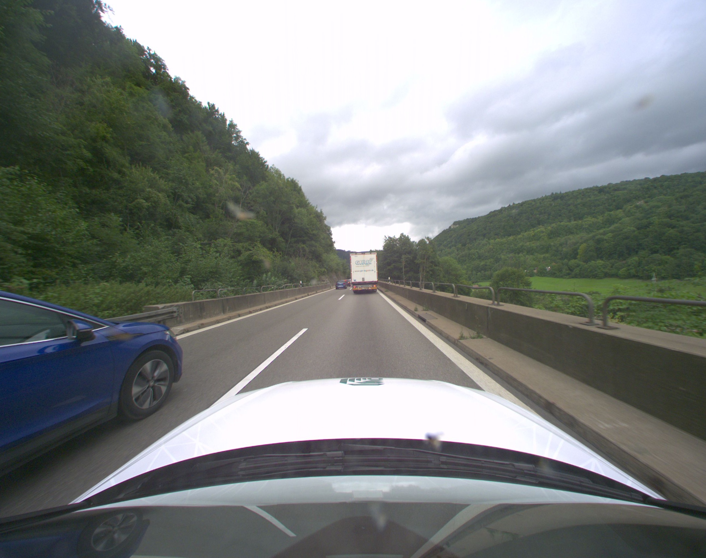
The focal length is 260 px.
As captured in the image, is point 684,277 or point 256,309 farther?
point 256,309

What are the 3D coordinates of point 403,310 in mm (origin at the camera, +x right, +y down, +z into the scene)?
(2115, 1499, 12184)

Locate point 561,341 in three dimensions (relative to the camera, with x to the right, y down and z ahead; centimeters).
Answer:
(281, 87, 364)

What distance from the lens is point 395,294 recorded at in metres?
21.1

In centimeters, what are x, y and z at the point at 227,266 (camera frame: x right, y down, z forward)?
(-936, -75, 1901)

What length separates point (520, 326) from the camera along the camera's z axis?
4.59m

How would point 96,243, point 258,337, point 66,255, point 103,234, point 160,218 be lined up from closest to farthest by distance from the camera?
point 258,337 → point 66,255 → point 96,243 → point 103,234 → point 160,218

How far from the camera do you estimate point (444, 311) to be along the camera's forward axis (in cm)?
878

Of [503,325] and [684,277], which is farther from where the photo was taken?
[684,277]

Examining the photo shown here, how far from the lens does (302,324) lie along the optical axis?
9.09m

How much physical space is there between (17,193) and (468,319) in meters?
13.1

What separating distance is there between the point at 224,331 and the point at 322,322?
3160mm

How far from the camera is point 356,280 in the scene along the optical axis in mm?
24548

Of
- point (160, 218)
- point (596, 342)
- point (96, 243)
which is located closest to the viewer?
point (596, 342)

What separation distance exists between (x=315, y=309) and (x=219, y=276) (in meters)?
7.47

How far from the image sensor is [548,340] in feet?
12.7

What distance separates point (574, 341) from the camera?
11.2 feet

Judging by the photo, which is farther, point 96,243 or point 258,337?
point 96,243

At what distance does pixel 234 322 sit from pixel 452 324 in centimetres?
766

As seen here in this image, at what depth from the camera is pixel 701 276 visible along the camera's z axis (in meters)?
8.98

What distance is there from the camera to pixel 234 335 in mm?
7454

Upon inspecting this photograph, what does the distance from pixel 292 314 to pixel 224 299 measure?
122 inches

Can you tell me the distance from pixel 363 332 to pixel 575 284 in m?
11.3
